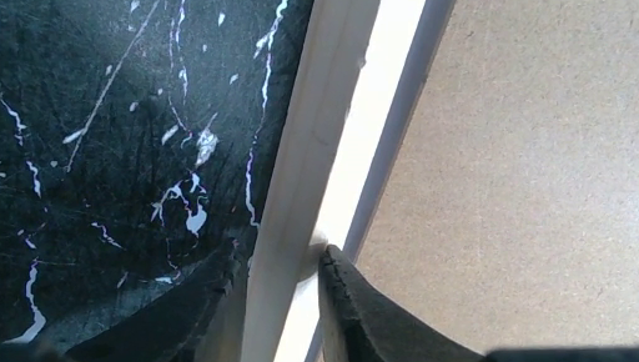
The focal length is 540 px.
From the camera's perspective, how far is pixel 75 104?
0.335ft

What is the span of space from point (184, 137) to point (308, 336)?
77 mm

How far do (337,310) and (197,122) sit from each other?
0.055m

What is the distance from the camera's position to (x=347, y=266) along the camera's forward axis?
0.121m

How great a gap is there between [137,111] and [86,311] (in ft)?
0.179

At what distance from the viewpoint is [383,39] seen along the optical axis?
0.124 meters

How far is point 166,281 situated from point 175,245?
0.040 feet

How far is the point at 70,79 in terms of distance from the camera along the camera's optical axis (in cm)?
9.9

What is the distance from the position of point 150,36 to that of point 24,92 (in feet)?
0.085

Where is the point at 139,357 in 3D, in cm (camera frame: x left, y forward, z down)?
(2.4, 6.9, 2.3)

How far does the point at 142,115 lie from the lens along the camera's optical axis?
113 millimetres

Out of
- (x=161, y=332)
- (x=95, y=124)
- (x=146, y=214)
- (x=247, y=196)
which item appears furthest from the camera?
(x=247, y=196)

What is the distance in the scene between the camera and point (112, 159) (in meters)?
0.114

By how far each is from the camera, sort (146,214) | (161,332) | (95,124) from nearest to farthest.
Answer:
1. (161,332)
2. (95,124)
3. (146,214)

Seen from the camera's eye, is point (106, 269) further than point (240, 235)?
No

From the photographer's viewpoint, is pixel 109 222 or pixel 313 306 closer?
pixel 109 222

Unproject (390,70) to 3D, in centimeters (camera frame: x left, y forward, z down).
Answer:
(-1.7, 13.2, -2.7)

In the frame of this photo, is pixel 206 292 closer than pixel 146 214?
Yes

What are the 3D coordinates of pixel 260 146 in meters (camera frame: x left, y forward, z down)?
(0.016, 0.141, -0.009)

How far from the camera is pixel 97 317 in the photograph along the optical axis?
0.441 feet

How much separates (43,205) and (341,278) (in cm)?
6.4

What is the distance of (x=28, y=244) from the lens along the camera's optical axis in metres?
0.111

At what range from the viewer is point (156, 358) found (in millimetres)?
69
